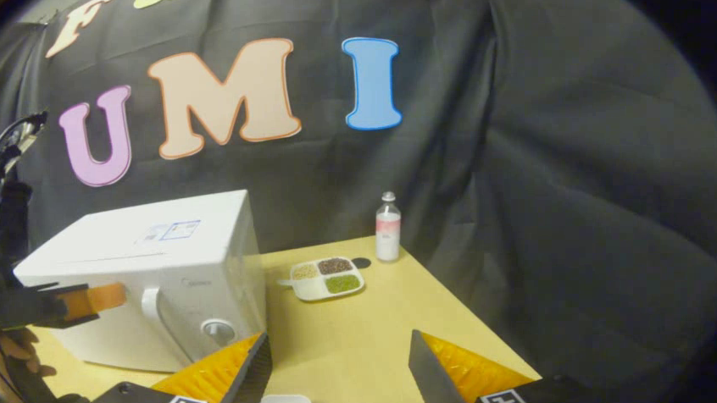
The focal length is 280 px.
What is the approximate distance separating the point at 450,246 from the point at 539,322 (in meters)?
0.457

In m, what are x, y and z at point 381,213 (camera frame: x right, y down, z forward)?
(0.055, 0.032, 0.642)

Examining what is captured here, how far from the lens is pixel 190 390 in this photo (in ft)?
0.203

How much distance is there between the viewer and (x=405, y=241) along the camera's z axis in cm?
85.7

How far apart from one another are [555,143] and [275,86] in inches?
29.85

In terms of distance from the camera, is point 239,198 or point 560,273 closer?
point 239,198

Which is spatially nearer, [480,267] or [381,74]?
[381,74]

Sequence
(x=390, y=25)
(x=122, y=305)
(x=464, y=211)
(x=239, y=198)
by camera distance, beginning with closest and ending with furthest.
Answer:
(x=122, y=305) → (x=239, y=198) → (x=390, y=25) → (x=464, y=211)

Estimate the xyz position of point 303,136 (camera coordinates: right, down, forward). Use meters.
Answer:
(-0.135, -0.188, 0.663)

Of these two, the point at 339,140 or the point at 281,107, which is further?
the point at 339,140

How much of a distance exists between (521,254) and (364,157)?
0.599m

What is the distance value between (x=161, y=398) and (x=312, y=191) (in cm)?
68.1

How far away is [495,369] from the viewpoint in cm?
8.3

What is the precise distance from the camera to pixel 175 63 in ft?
1.552

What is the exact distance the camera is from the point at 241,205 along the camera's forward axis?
422mm

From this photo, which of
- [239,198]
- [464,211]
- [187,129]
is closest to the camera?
[239,198]

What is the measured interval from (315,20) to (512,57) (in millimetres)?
610

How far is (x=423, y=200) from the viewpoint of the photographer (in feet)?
2.746

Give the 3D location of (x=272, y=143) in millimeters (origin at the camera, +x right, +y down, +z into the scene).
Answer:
(-210, -167, 640)

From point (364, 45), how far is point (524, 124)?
1.710 ft

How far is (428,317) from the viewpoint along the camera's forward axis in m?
0.458

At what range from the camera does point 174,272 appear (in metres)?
0.235

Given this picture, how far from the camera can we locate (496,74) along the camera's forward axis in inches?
28.56
